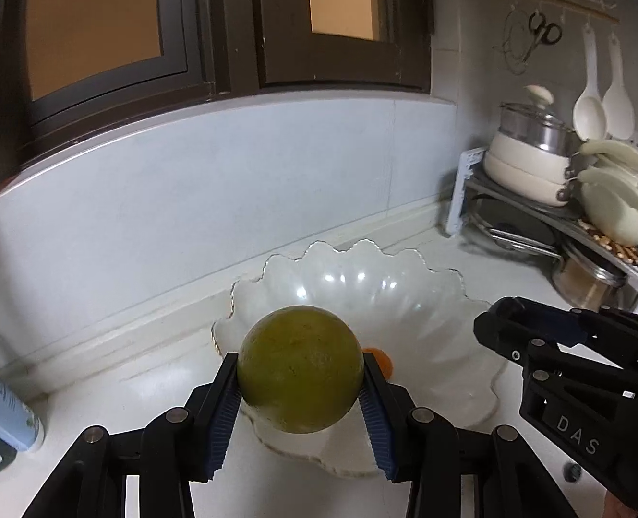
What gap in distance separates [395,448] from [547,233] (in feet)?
1.910

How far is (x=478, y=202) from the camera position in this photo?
1.866ft

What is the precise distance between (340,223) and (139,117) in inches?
12.01

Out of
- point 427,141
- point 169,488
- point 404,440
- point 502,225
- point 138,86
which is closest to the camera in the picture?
point 169,488

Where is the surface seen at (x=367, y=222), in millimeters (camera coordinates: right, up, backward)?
(78, 59, -463)

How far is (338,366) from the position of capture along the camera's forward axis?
0.088m

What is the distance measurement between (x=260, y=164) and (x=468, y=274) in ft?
1.165

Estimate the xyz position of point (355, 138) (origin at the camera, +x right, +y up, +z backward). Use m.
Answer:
(0.050, 0.161, -0.371)

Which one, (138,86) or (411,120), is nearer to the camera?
(138,86)

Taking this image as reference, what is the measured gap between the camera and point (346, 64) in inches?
14.72

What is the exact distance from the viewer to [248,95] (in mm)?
316

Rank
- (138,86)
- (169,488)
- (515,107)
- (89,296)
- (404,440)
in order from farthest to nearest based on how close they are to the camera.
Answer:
(515,107) > (138,86) > (89,296) > (404,440) > (169,488)

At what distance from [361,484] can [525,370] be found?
0.184 meters

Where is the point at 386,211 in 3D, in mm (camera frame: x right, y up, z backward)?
(112, 79, -478)

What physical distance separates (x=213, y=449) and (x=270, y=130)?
30.5 centimetres

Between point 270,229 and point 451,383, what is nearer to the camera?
point 451,383

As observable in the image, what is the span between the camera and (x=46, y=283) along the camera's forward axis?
0.689ft

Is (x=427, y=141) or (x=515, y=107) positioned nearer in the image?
(x=515, y=107)

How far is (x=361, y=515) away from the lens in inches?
6.77

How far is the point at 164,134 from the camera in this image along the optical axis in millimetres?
234

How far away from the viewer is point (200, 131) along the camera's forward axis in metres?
0.255

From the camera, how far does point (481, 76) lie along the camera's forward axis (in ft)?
1.471

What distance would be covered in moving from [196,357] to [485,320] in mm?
301
